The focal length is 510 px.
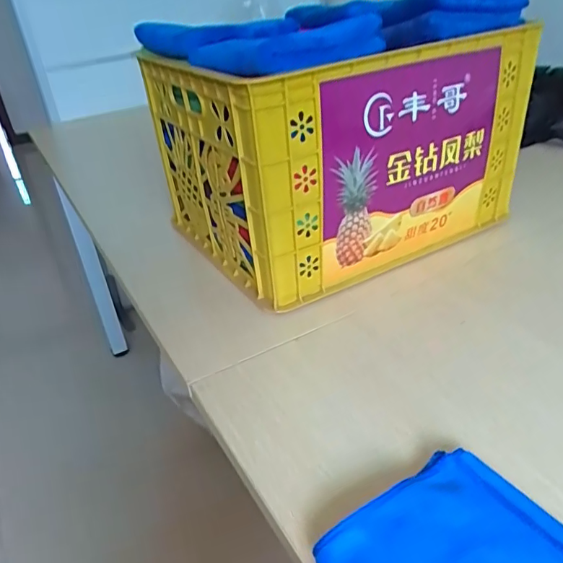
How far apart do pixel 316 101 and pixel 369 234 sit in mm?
202

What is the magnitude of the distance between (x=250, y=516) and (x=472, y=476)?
0.697 meters

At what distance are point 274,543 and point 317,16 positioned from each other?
3.444 feet

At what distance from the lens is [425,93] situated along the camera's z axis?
655mm

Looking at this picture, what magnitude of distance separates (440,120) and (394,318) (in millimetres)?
278

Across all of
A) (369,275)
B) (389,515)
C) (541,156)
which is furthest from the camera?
(541,156)

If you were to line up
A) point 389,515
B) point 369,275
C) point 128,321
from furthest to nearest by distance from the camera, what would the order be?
point 128,321 → point 369,275 → point 389,515

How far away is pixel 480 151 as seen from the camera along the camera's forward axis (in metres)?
0.766

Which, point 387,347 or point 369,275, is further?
point 369,275

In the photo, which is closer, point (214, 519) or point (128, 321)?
point (214, 519)

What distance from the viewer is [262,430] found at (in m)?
0.570

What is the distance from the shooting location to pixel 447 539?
1.193 feet

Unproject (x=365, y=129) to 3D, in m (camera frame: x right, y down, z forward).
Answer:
(0.102, -0.185, 0.620)

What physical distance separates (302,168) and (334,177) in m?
0.049

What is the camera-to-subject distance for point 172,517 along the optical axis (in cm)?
102.7

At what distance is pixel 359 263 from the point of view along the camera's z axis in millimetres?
720

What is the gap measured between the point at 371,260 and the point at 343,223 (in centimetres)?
9.3

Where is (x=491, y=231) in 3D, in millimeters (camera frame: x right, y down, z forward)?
(342, -82, 830)

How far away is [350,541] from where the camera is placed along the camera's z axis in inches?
14.28

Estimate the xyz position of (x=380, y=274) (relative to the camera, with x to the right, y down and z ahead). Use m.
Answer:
(0.145, -0.010, 0.742)

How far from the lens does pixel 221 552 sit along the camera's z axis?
97.0 centimetres

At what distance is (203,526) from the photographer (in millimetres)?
994

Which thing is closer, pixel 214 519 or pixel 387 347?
pixel 387 347
